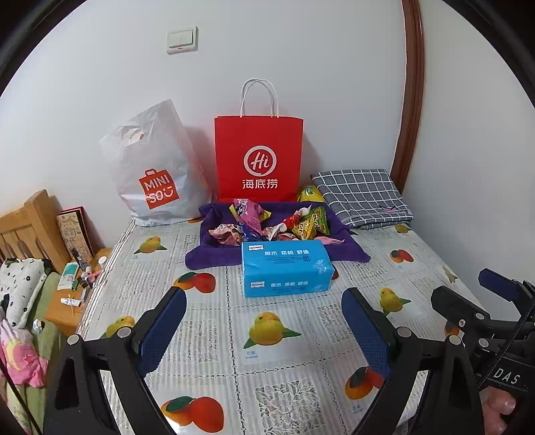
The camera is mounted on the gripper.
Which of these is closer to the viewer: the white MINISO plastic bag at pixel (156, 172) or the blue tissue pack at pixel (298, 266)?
The blue tissue pack.
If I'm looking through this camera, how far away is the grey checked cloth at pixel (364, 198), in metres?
About 0.616 m.
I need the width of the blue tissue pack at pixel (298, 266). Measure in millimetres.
About 96 mm.
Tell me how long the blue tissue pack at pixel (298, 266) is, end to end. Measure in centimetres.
About 15.2 cm.
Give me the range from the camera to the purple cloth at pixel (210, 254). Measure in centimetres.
About 39.3 cm.
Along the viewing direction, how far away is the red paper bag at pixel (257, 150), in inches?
About 19.4 in.
